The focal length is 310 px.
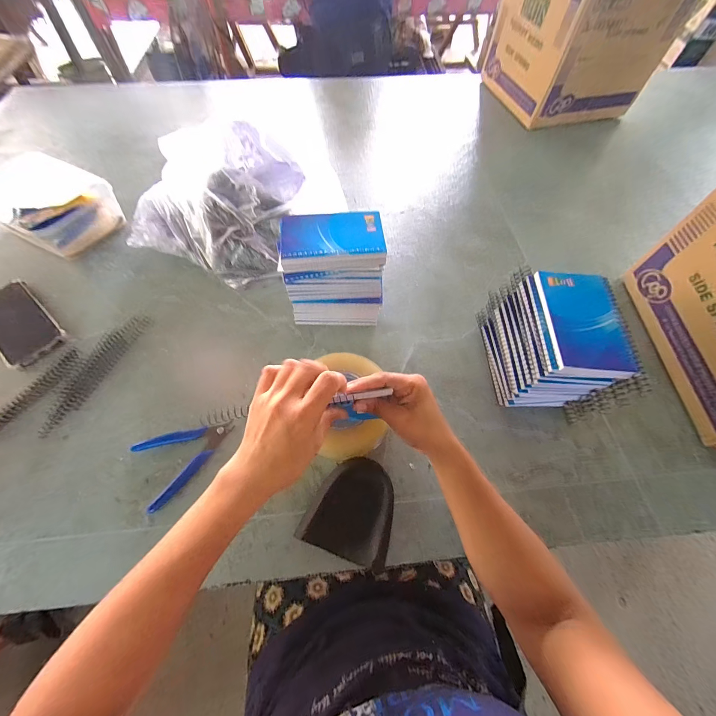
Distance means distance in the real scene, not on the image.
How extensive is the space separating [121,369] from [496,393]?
558 mm

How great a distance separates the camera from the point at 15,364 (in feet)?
1.501

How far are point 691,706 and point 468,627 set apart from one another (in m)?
1.292

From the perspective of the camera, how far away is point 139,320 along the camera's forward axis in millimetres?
505

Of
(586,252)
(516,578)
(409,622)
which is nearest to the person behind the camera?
(516,578)

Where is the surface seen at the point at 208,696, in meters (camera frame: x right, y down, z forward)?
(-0.480, 1.088, 0.993)

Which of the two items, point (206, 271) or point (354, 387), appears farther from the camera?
point (206, 271)

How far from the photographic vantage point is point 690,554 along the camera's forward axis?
1150mm

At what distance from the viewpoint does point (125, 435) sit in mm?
416

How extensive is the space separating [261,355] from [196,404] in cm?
11.3

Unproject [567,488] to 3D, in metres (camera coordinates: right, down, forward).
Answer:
(0.262, 0.163, 0.386)

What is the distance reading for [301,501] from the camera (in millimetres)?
382

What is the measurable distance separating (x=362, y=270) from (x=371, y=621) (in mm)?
466

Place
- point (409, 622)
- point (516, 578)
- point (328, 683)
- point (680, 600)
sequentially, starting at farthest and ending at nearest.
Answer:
point (680, 600) > point (409, 622) > point (328, 683) > point (516, 578)

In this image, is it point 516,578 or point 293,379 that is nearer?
point 293,379

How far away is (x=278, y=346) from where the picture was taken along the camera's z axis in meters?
0.483

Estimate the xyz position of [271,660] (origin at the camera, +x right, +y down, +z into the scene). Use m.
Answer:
(-0.113, 0.395, 0.404)

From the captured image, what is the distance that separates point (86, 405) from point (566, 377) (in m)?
0.621

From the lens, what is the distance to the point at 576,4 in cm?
63.1

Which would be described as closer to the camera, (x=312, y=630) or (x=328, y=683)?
(x=328, y=683)

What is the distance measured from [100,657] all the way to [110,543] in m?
0.193

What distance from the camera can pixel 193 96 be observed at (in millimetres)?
844

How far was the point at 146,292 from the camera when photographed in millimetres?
535
